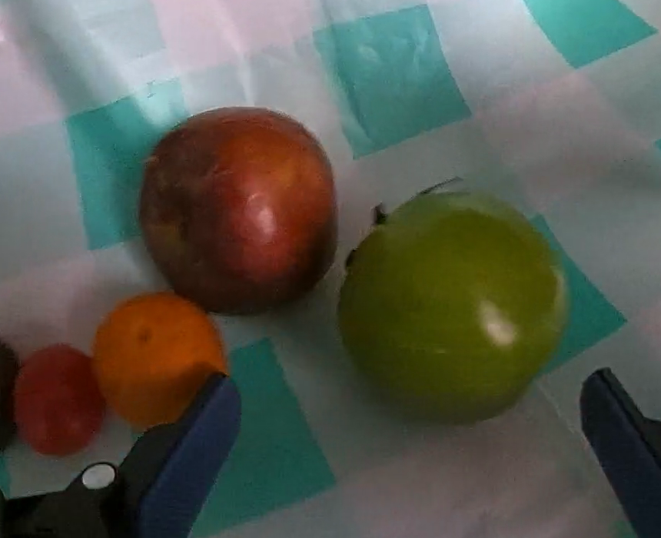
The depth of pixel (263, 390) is 14.6 cm.
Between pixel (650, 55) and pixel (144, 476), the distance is 24.8 cm.
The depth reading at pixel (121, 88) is 15.7 cm.
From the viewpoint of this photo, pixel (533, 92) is 18.8 cm away.
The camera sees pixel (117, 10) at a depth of 14.6 cm.
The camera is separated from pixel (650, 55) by 16.9 cm.
